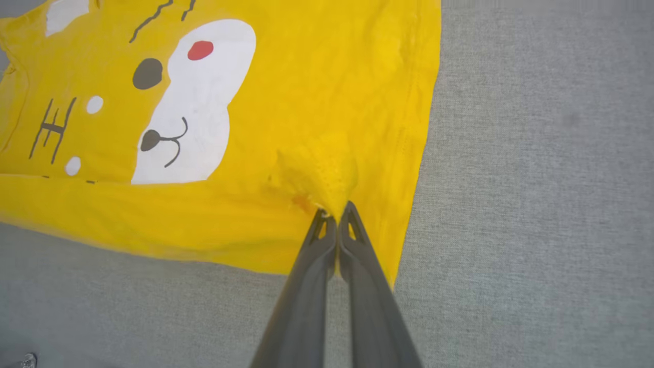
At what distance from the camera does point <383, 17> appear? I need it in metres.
about 0.184 metres
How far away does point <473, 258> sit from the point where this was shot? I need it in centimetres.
about 14.7 centimetres
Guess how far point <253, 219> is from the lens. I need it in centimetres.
about 15.8 centimetres
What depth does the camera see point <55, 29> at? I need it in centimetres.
about 25.3 centimetres
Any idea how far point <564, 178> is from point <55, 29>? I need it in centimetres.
about 48.0 centimetres
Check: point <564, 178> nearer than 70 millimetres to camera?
no
